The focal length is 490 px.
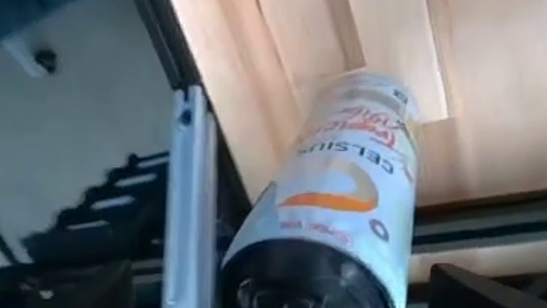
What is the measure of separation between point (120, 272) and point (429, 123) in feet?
0.694

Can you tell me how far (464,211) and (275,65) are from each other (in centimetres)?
13.4

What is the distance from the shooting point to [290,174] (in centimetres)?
16.4

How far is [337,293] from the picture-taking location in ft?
0.445

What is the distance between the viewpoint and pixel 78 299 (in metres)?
0.079

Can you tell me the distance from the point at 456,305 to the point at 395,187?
0.075 metres

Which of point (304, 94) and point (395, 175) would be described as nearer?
point (395, 175)

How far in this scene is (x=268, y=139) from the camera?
29.9 cm

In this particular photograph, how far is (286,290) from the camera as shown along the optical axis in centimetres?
13.8

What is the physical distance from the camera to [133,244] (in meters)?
0.373

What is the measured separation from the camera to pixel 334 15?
0.843 feet

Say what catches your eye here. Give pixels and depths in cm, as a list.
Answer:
- white can [329, 242]: 13.3 cm

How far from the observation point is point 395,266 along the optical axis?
141 mm

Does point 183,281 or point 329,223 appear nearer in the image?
point 329,223

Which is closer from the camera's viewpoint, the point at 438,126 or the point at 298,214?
the point at 298,214

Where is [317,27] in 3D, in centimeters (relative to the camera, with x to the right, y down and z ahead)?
(2.3, -6.6, 26.2)

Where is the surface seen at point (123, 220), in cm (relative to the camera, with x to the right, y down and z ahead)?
(-12.8, 5.7, 40.3)

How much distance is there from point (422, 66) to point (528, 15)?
1.98 inches
